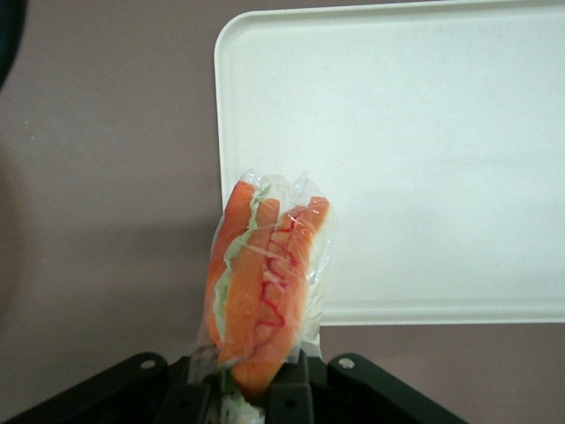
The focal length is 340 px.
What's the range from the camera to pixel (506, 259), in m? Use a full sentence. Measured from the camera, pixel (506, 259) is 0.302 metres away.
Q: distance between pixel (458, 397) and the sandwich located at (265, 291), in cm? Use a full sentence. The real-world distance between pixel (458, 397) and the sandwich located at (265, 291) is approximately 31.0 centimetres.
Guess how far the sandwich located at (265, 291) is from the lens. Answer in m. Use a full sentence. From the lens, the sandwich located at (265, 291) is about 0.116 metres away.
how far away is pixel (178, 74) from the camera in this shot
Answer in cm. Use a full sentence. The distance between the lens and pixel (178, 74) is 29.4 centimetres.
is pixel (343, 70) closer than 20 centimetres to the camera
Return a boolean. false
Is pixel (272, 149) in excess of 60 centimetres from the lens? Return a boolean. false
